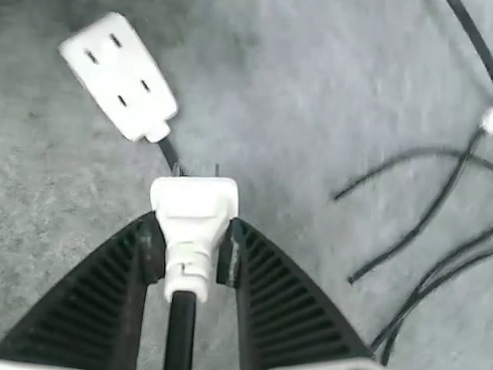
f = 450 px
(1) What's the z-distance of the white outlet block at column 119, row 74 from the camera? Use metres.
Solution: 0.191m
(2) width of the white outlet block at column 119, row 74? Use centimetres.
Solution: 3.1cm
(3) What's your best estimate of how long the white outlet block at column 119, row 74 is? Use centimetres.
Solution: 5.9cm
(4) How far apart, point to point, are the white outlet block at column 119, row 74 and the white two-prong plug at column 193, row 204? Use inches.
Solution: 3.7in
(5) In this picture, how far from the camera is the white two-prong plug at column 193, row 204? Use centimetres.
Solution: 12.1cm
